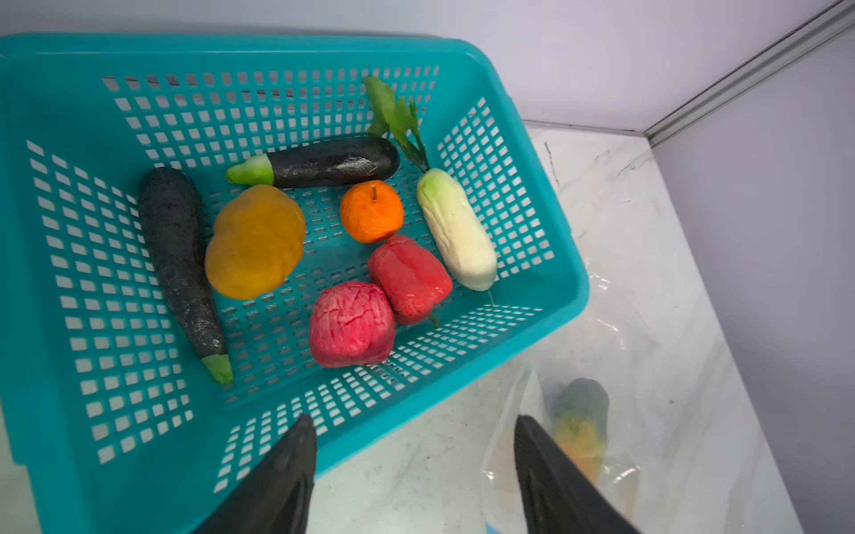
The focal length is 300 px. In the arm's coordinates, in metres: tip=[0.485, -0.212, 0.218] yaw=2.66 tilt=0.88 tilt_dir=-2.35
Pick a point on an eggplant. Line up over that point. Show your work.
Eggplant: pixel (343, 160)
Where the gripper would land: (360, 412)
Gap right in the image ≈ -0.022 m
Gap up in the image ≈ 0.200 m
Image right, in the arm's axes = (cos(yaw), sin(yaw)) = (cos(2.66), sin(2.66)) = (-0.886, 0.463)
Image up, in the arm's axes = (-sin(yaw), cos(yaw)) = (-0.463, -0.886)
Move = gap right × image right + gap up × image up = -0.022 × (-0.886, 0.463) + 0.200 × (-0.463, -0.886) = (-0.073, -0.187) m
Goal = tip + move = (0.485, -0.212) + (-0.073, -0.187) = (0.412, -0.399) m
Distance to move = √((-0.073)² + (-0.187)²) = 0.201 m
Lined up before the move (within 0.02 m)? 0.201 ≥ 0.02, so no
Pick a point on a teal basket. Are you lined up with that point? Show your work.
Teal basket: pixel (138, 442)
Where the gripper would land: (360, 412)
Gap right in the image ≈ -0.115 m
Gap up in the image ≈ -0.013 m
Image right, in the arm's axes = (cos(yaw), sin(yaw)) = (cos(2.66), sin(2.66)) = (-0.886, 0.463)
Image up, in the arm's axes = (-sin(yaw), cos(yaw)) = (-0.463, -0.886)
Move = gap right × image right + gap up × image up = -0.115 × (-0.886, 0.463) + (-0.013) × (-0.463, -0.886) = (0.108, -0.042) m
Goal = tip + move = (0.485, -0.212) + (0.108, -0.042) = (0.593, -0.254) m
Distance to move = √(0.108² + (-0.042)²) = 0.116 m
Lined up (within 0.02 m)? 0.116 ≥ 0.02, so no
